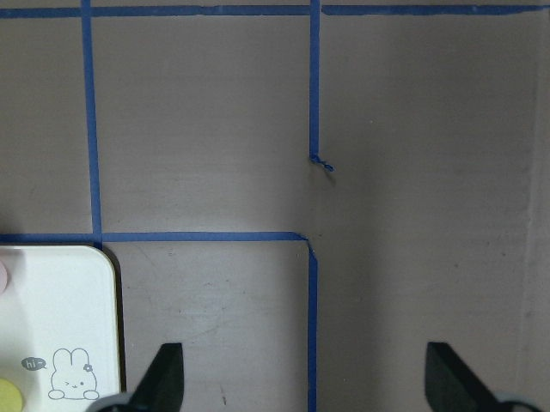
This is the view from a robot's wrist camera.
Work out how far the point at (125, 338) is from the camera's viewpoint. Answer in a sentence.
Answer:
The point at (125, 338) appears at a camera distance of 45.5cm.
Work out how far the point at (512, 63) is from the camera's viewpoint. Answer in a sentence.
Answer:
The point at (512, 63) appears at a camera distance of 42.1cm.
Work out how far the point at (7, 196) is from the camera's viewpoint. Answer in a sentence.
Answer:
The point at (7, 196) appears at a camera distance of 43.7cm.
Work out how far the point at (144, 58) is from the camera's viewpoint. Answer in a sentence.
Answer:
The point at (144, 58) appears at a camera distance of 42.1cm.
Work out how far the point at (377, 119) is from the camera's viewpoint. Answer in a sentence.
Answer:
The point at (377, 119) appears at a camera distance of 42.8cm.
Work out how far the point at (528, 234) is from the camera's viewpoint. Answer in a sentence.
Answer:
The point at (528, 234) appears at a camera distance of 44.1cm.
